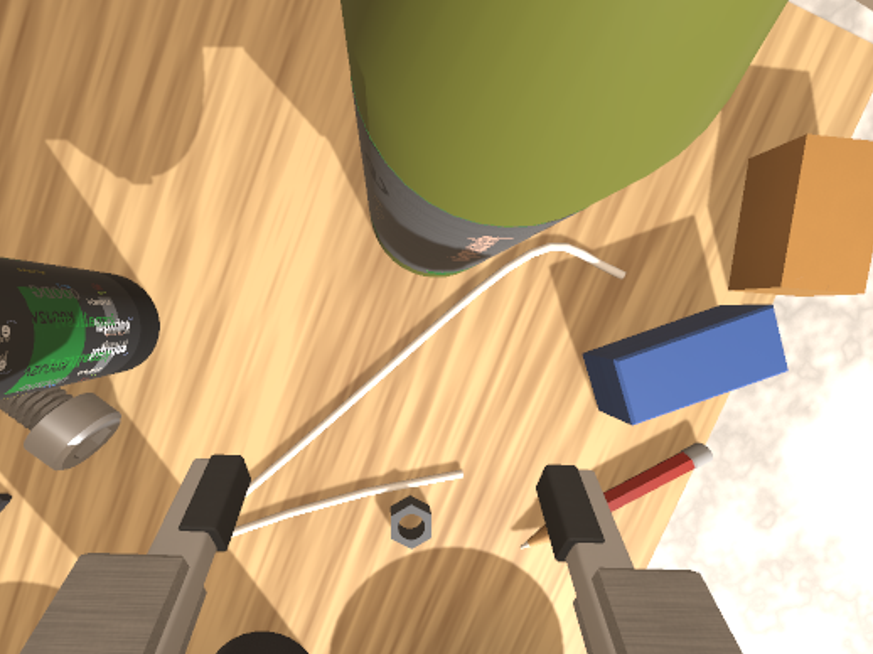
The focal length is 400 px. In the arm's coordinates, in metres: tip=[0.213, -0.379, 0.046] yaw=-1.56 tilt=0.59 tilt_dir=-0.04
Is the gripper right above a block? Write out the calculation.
Block: pixel (686, 361)
Where the gripper would land: (390, 410)
Gap right in the picture ≈ 0.121 m
Gap up in the picture ≈ 0.031 m
Picture right, in the arm's axes = (cos(yaw), sin(yaw)) = (cos(-1.56), sin(-1.56)) = (0.011, -1.000)
Picture up, in the arm's axes = (-sin(yaw), cos(yaw)) = (1.000, 0.011)
Move = gap right · picture right + gap up · picture up = 0.121 · (0.011, -1.000) + 0.031 · (1.000, 0.011) = (0.032, -0.121) m
Goal = tip + move = (0.213, -0.379) + (0.032, -0.121) = (0.245, -0.500) m
Distance to move = √(0.032² + (-0.121)²) = 0.125 m
Lined up (within 0.02 m)? 0.125 ≥ 0.02, so no
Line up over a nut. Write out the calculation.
Nut: pixel (412, 533)
Where the gripper would land: (390, 410)
Gap right in the picture ≈ 0.012 m
Gap up in the picture ≈ -0.059 m
Picture right, in the arm's axes = (cos(yaw), sin(yaw)) = (cos(-1.56), sin(-1.56)) = (0.011, -1.000)
Picture up, in the arm's axes = (-sin(yaw), cos(yaw)) = (1.000, 0.011)
Move = gap right · picture right + gap up · picture up = 0.012 · (0.011, -1.000) + (-0.059) · (1.000, 0.011) = (-0.059, -0.013) m
Goal = tip + move = (0.213, -0.379) + (-0.059, -0.013) = (0.154, -0.392) m
Distance to move = √((-0.059)² + (-0.013)²) = 0.060 m
Lined up already (within 0.02 m)? 0.060 ≥ 0.02, so no
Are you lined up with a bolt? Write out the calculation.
Bolt: pixel (63, 425)
Where the gripper would land: (390, 410)
Gap right in the picture ≈ -0.129 m
Gap up in the picture ≈ -0.002 m
Picture right, in the arm's axes = (cos(yaw), sin(yaw)) = (cos(-1.56), sin(-1.56)) = (0.011, -1.000)
Picture up, in the arm's axes = (-sin(yaw), cos(yaw)) = (1.000, 0.011)
Move = gap right · picture right + gap up · picture up = -0.129 · (0.011, -1.000) + (-0.002) · (1.000, 0.011) = (-0.003, 0.129) m
Goal = tip + move = (0.213, -0.379) + (-0.003, 0.129) = (0.210, -0.250) m
Distance to move = √((-0.003)² + 0.129²) = 0.129 m
Lined up (within 0.02 m)? 0.129 ≥ 0.02, so no
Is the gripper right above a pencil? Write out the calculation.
Pencil: pixel (644, 482)
Where the gripper would land: (390, 410)
Gap right in the picture ≈ 0.123 m
Gap up in the picture ≈ -0.030 m
Picture right, in the arm's axes = (cos(yaw), sin(yaw)) = (cos(-1.56), sin(-1.56)) = (0.011, -1.000)
Picture up, in the arm's axes = (-sin(yaw), cos(yaw)) = (1.000, 0.011)
Move = gap right · picture right + gap up · picture up = 0.123 · (0.011, -1.000) + (-0.030) · (1.000, 0.011) = (-0.029, -0.123) m
Goal = tip + move = (0.213, -0.379) + (-0.029, -0.123) = (0.184, -0.502) m
Distance to move = √((-0.029)² + (-0.123)²) = 0.126 m
Lined up (within 0.02 m)? 0.126 ≥ 0.02, so no
